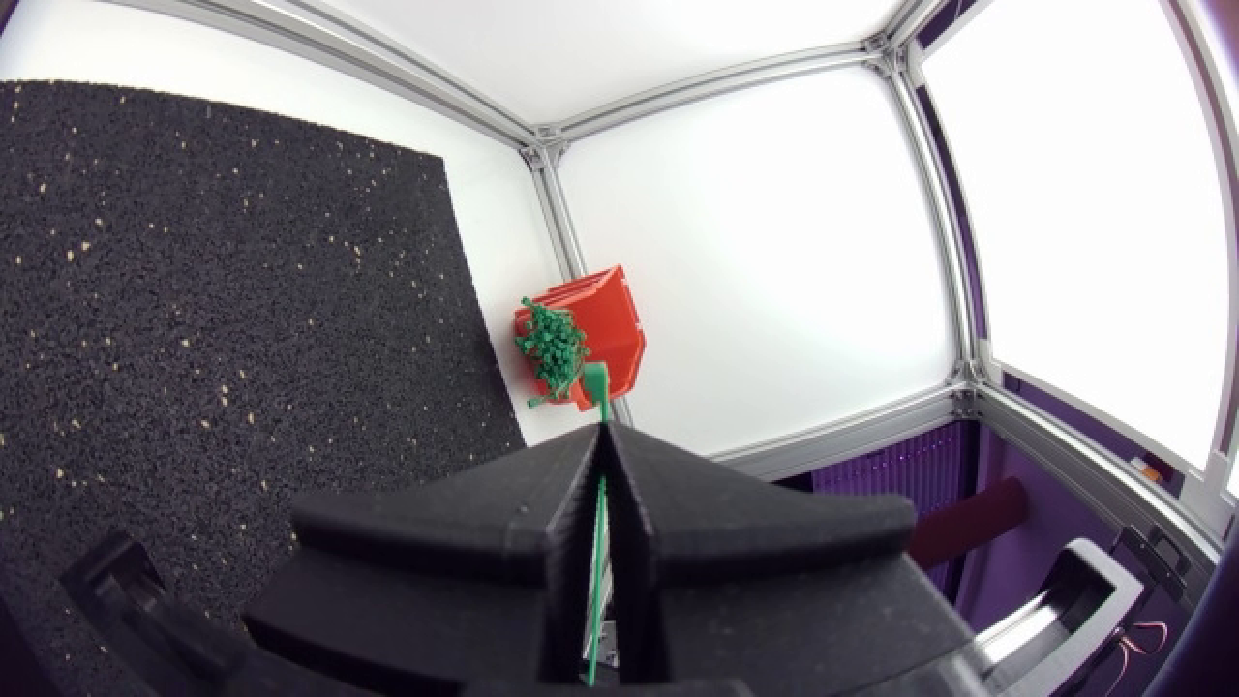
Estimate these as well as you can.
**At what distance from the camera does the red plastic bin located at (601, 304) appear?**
717 millimeters.

